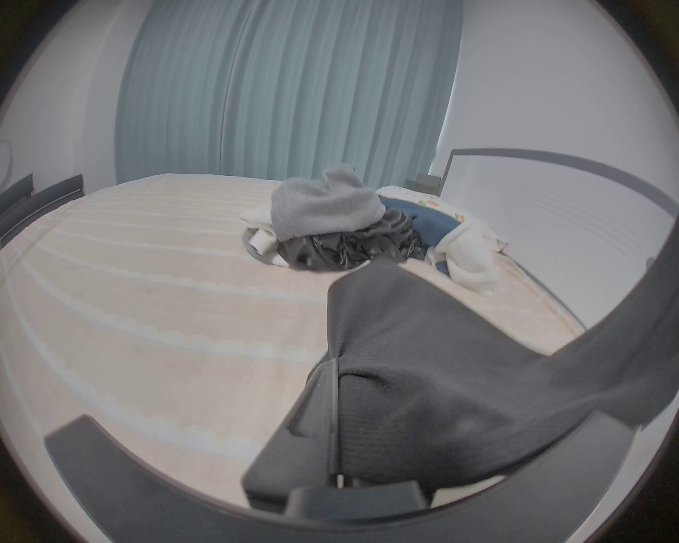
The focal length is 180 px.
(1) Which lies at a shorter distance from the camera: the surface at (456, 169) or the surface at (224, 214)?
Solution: surface at (224, 214)
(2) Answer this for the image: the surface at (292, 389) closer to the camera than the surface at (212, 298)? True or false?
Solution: True.
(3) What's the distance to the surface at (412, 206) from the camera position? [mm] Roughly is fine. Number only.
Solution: 355
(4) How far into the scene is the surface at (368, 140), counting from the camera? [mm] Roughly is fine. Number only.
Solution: 1190
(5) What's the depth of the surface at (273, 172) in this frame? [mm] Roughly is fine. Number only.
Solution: 1312
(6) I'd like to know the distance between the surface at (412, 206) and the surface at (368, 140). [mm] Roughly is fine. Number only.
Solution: 1191
